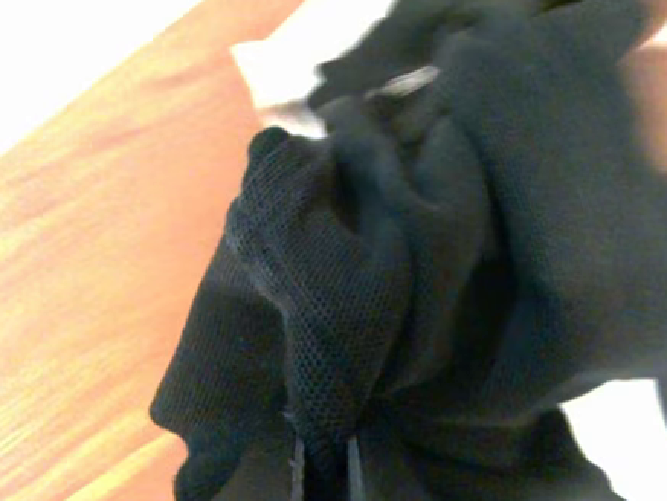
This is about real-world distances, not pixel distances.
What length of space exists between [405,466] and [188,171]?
1.199ft

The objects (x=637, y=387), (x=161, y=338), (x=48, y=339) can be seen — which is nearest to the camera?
(x=637, y=387)

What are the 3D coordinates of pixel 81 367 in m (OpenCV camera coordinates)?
(-0.188, 0.087, 0.368)

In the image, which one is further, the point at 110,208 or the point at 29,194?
the point at 29,194

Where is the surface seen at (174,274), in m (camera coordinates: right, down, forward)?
(-0.119, 0.018, 0.371)

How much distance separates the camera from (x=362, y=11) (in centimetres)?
37.0

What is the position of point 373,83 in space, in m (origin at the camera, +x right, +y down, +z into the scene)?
(0.028, -0.118, 0.348)

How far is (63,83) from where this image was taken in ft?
1.443

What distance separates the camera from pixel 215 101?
0.409 m

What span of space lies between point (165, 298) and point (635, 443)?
0.307 metres

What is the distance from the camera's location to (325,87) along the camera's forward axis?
359 millimetres

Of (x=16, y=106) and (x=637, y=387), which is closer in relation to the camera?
(x=637, y=387)

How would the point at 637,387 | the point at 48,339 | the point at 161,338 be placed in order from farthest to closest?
the point at 48,339 > the point at 161,338 > the point at 637,387

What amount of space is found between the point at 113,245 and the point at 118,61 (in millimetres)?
183

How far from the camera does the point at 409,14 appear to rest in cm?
34.9

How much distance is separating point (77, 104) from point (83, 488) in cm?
32.5

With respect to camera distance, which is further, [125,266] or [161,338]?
[125,266]

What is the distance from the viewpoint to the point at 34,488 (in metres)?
0.349

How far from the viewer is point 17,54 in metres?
0.398

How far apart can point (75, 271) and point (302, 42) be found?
10.09 inches

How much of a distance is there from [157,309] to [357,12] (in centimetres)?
26.8

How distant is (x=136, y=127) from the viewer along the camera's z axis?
42.5cm

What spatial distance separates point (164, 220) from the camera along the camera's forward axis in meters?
0.388
